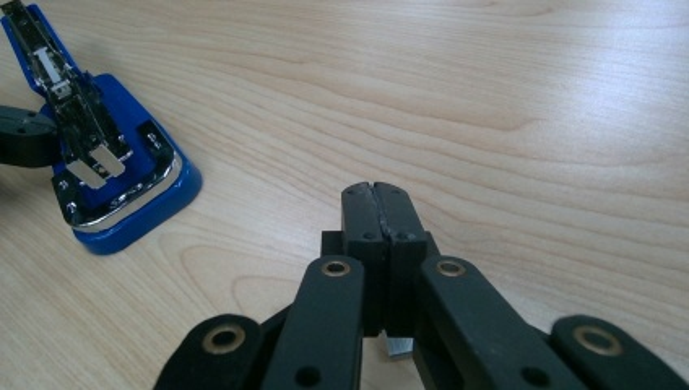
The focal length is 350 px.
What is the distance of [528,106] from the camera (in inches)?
6.58

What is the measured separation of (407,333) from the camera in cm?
8.0

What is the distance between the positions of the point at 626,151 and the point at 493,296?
0.413ft

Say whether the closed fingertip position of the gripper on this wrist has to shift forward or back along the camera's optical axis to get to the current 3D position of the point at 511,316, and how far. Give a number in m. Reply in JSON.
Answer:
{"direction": "back", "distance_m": 0.055}

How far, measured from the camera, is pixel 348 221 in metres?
0.087

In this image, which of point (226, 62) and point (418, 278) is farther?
point (226, 62)

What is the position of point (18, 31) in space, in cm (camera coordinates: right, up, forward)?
(-20.6, 10.3, 22.3)

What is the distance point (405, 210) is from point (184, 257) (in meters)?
0.103

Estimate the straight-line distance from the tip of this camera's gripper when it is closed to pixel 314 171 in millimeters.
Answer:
59

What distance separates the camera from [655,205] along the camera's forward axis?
0.129 m

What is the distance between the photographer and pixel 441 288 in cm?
6.6

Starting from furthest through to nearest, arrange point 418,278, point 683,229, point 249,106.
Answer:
point 249,106
point 683,229
point 418,278

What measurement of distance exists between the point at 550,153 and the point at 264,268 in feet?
0.421

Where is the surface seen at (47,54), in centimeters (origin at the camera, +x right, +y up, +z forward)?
(-17.5, 8.3, 20.7)

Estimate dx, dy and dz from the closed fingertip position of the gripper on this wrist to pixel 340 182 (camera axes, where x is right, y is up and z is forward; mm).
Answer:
(-10, 12, 45)

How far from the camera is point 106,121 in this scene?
0.168 m

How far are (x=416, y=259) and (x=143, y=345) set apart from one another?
0.110m

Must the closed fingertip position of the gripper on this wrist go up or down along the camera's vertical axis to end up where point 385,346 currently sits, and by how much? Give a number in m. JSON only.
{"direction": "down", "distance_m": 0.038}

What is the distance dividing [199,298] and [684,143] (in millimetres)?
203

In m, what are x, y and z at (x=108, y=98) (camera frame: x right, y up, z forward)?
(-0.136, 0.056, 0.203)

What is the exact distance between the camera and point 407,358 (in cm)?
10.3

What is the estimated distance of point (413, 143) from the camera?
0.541ft

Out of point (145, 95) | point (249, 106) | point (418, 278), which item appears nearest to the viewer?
point (418, 278)

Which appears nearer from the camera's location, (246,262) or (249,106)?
(246,262)

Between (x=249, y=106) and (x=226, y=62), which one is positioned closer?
(x=249, y=106)

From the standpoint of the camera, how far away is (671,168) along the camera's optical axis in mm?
137

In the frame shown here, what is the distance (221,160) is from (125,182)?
0.044m
